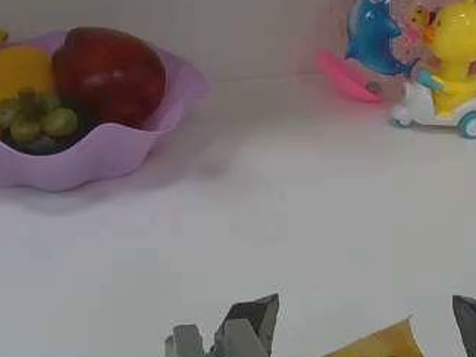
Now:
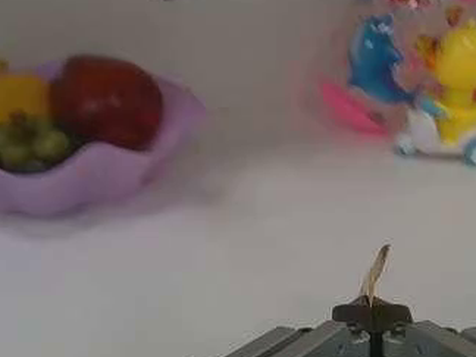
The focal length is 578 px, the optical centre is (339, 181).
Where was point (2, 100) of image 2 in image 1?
[7, 75]
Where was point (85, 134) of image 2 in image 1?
[92, 111]
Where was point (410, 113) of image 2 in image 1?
[407, 86]
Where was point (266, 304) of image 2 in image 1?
[272, 277]
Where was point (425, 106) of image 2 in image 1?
[421, 79]
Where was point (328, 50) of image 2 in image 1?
[325, 19]
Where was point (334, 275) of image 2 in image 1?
[335, 248]
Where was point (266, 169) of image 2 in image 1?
[267, 142]
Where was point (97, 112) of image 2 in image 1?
[101, 87]
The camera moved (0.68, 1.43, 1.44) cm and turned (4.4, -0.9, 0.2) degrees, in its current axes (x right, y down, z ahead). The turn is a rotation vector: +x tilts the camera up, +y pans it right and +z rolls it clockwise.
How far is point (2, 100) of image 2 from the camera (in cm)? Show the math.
In image 1: (7, 75)
Lens distortion: small
Corrected for the turn = (7, 75) rotated by (-4.4, 0.9, -0.2) degrees = (22, 122)
Parallax in y = 122 − 100 = 22 px
Pixels from centre = 122 − 181 = -59 px
Depth = (focal length × move down − pixels from centre × move ahead) / parallax = (578 × 1.43 − (-59) × 1.44) / 22 = (826.54 − (-84.96)) / 22 = 911.5 / 22 = 41.4 cm
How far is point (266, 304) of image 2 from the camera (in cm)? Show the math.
In image 1: (272, 277)
Lens distortion: small
Corrected for the turn = (272, 277) rotated by (-4.4, 0.9, -0.2) degrees = (281, 323)
Parallax in y = 323 − 304 = 19 px
Pixels from centre = 323 − 181 = 142 px
Depth = (focal length × move down − pixels from centre × move ahead) / parallax = (578 × 1.43 − 142 × 1.44) / 19 = (826.54 − 204.48) / 19 = 622.06 / 19 = 32.7 cm
